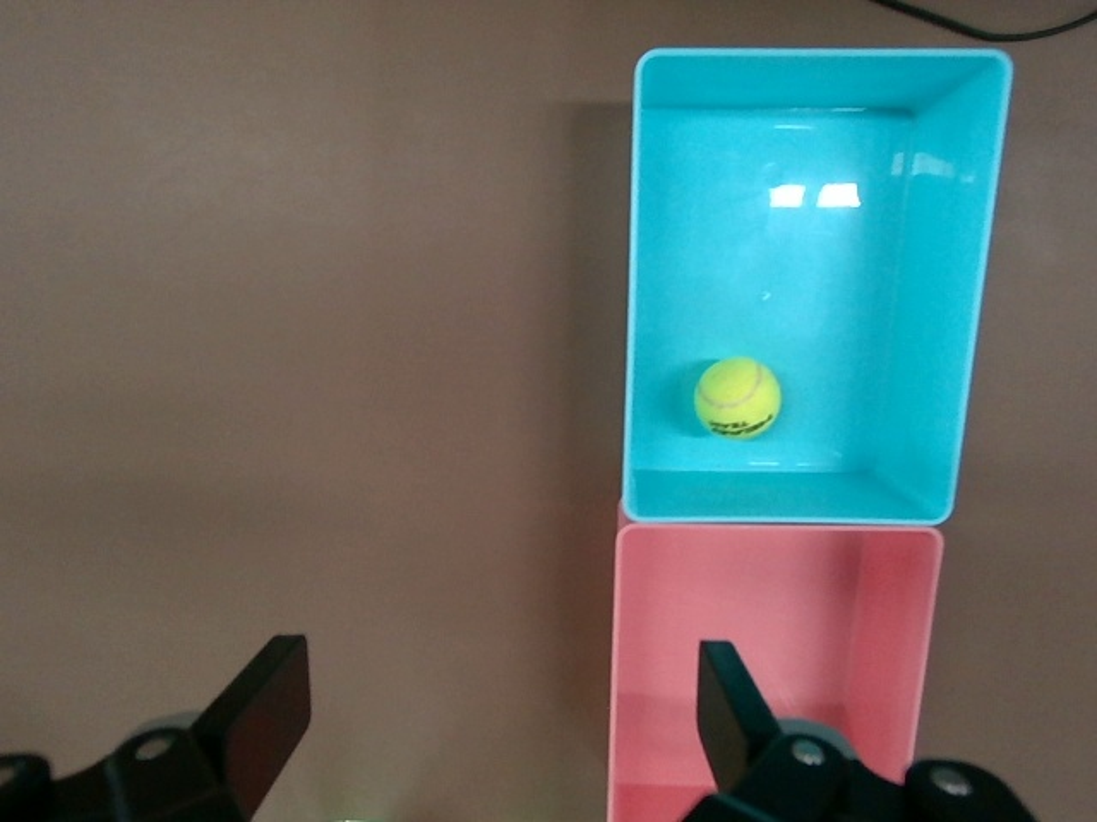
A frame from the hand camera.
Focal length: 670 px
the blue bin located at x=813, y=187 real width: 9.7 inches
object width the tennis ball: 2.6 inches
camera-to-blue bin located at x=813, y=187 distance: 20.7 inches
